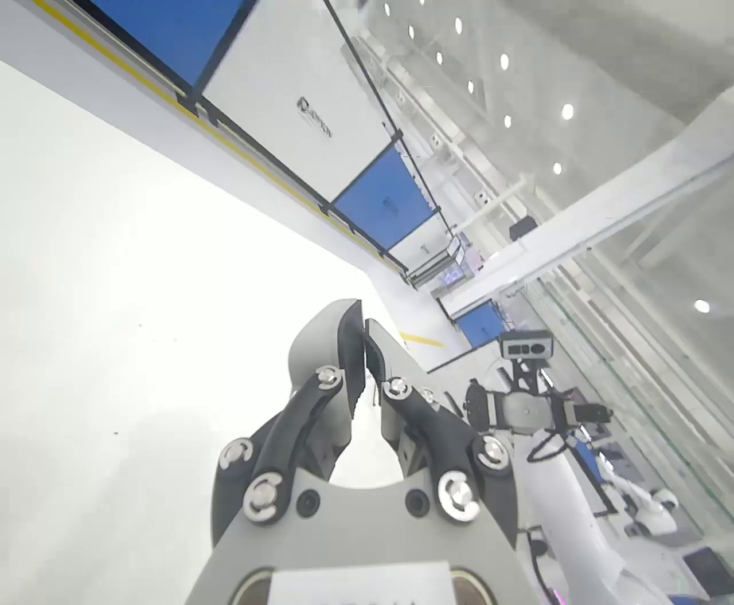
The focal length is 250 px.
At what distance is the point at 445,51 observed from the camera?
4.405 meters

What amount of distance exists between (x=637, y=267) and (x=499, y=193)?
208.3 cm

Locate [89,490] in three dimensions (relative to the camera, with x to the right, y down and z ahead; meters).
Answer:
(-0.163, 0.107, 0.153)

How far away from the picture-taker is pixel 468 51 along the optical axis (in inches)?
160.47

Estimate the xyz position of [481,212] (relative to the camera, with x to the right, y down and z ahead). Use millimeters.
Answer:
(1952, -1599, 4130)

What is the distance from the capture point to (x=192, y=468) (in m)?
0.200

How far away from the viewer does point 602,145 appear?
3053 mm

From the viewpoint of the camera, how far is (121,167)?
0.291m

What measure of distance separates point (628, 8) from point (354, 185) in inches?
125.02

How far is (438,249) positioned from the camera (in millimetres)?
3050

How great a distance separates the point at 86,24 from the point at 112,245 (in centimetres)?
184.7

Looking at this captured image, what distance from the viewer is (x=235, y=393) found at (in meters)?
0.260

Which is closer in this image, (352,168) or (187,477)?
(187,477)

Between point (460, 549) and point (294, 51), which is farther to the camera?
point (294, 51)

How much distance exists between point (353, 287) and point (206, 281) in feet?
1.252

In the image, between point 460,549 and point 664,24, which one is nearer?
point 460,549

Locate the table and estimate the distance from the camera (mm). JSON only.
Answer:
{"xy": [113, 258], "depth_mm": 232}

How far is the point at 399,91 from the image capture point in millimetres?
4878
